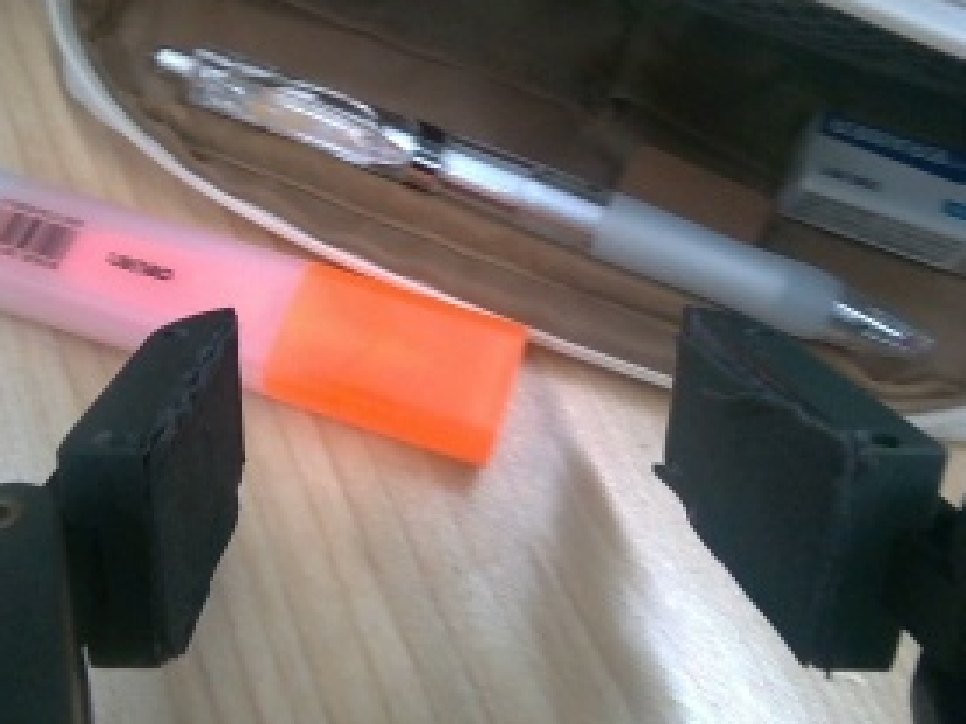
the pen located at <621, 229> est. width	1.1 centimetres
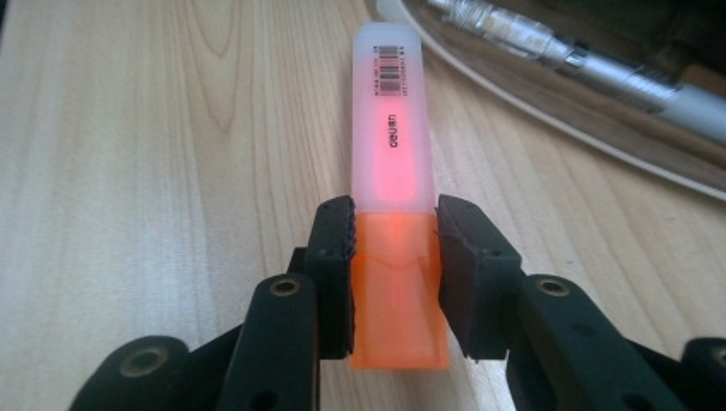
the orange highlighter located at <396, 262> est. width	2.0 centimetres
